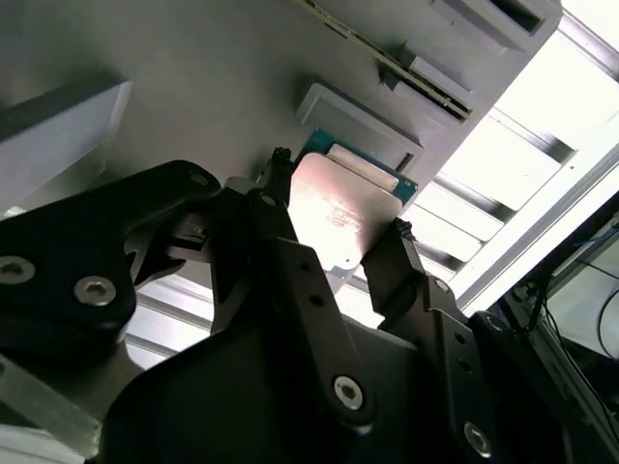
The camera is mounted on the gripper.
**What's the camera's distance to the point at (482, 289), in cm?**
~23.6 centimetres

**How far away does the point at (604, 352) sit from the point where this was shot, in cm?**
~131.2 centimetres

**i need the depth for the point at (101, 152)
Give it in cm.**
~18.4 centimetres

